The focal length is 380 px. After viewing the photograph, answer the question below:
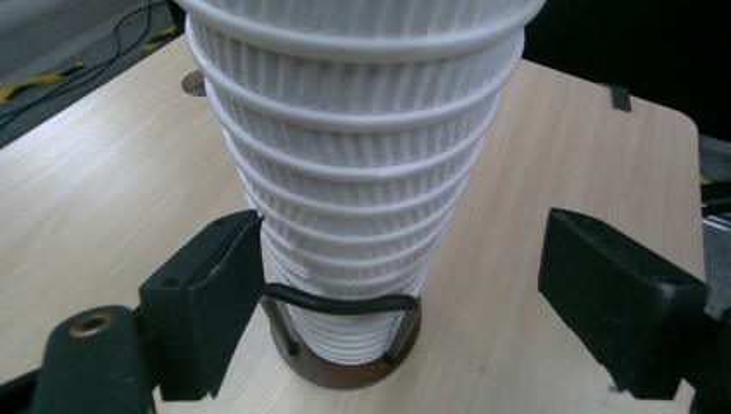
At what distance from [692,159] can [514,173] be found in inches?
8.40

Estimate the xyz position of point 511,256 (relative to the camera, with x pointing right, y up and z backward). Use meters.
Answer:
(0.121, -0.041, -0.312)

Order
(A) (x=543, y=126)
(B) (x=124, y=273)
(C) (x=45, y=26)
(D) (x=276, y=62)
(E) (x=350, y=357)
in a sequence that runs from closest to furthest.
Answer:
(D) (x=276, y=62) → (E) (x=350, y=357) → (B) (x=124, y=273) → (A) (x=543, y=126) → (C) (x=45, y=26)

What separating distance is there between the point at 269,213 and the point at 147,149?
12.16 inches

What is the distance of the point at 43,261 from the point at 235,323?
0.946ft

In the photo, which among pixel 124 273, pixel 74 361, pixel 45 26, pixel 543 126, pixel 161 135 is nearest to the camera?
pixel 74 361

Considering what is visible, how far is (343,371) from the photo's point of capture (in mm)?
241

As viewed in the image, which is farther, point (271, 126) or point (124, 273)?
point (124, 273)

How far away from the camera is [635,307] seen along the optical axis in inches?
2.37

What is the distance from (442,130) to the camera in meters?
0.09

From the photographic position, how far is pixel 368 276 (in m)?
0.13

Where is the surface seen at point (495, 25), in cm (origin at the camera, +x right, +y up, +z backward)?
(2.6, 3.7, -7.5)

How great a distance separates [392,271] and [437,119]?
6.5 cm

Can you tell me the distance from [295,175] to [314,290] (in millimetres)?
60

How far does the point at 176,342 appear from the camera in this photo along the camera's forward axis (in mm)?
66

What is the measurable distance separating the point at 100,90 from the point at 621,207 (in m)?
0.54

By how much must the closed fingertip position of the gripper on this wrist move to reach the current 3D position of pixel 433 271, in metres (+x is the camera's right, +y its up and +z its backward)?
(0.044, -0.044, -0.184)

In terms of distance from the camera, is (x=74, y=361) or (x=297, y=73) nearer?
(x=74, y=361)

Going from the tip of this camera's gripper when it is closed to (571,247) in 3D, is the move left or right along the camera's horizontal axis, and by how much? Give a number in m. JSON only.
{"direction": "right", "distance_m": 0.031}

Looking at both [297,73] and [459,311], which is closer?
[297,73]

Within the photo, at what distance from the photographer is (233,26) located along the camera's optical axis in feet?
0.24

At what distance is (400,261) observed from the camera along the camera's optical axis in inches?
5.00

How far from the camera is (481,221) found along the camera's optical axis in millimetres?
331

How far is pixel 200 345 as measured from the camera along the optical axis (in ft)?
0.22

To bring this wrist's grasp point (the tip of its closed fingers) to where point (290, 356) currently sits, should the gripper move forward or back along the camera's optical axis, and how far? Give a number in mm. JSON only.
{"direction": "forward", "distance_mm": 130}

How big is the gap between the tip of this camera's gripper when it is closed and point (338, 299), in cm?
4.6

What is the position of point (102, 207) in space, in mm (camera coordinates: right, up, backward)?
(-218, 0, -307)
